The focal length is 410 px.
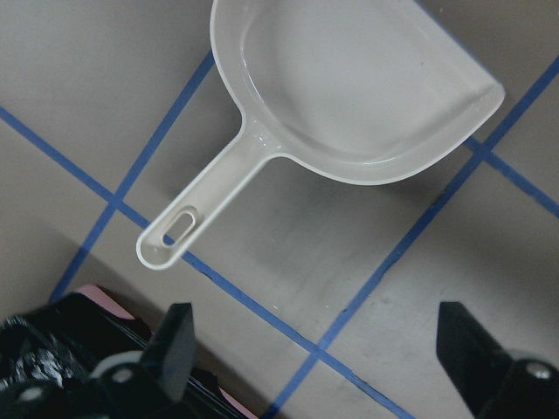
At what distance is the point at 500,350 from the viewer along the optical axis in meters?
0.110

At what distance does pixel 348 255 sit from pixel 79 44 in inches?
12.10

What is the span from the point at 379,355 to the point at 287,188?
0.597ft

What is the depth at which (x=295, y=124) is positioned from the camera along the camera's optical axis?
1.168 ft

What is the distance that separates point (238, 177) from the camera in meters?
0.295

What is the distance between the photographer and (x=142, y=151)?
1.231ft

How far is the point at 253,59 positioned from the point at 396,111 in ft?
0.426

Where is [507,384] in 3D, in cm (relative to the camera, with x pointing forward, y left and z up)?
(9.1, -5.0, -4.0)

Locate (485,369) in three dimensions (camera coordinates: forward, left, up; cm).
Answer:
(11.0, -5.4, -4.4)

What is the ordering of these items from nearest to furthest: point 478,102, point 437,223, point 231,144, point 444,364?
point 444,364
point 231,144
point 478,102
point 437,223

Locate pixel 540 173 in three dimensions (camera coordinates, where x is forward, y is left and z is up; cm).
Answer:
(35.0, -21.8, 3.0)

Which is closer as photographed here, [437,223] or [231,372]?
[437,223]

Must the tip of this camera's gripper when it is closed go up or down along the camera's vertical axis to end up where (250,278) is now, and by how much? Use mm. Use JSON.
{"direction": "down", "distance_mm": 28}

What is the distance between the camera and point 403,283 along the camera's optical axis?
375 millimetres

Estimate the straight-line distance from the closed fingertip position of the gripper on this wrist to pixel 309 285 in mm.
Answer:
226

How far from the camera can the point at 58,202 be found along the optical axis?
390mm

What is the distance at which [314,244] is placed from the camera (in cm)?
37.6

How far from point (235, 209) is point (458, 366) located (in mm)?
275

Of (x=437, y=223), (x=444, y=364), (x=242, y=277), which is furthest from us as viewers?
(x=242, y=277)

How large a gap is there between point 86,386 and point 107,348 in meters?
0.256

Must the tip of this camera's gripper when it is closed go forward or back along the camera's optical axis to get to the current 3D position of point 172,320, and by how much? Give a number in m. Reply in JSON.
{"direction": "back", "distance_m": 0.033}

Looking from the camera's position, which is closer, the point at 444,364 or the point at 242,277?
the point at 444,364

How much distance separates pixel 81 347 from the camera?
12.34 inches

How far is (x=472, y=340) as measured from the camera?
117 mm

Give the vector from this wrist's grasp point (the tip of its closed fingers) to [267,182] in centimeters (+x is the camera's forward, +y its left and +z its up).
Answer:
(21.1, 2.9, 6.2)

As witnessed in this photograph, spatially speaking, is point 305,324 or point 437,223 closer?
point 437,223

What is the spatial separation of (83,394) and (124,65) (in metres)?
0.331
